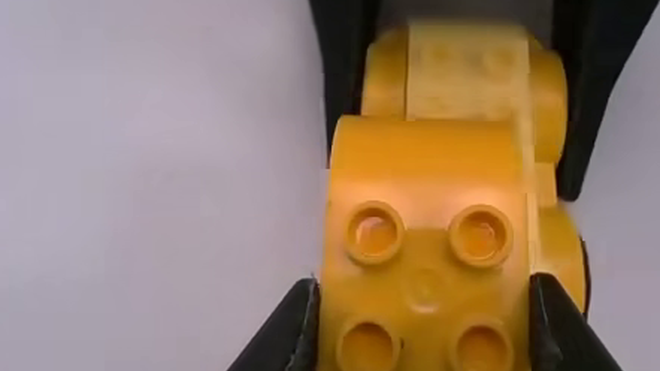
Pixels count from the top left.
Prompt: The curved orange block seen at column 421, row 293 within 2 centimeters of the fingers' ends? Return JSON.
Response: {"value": true}

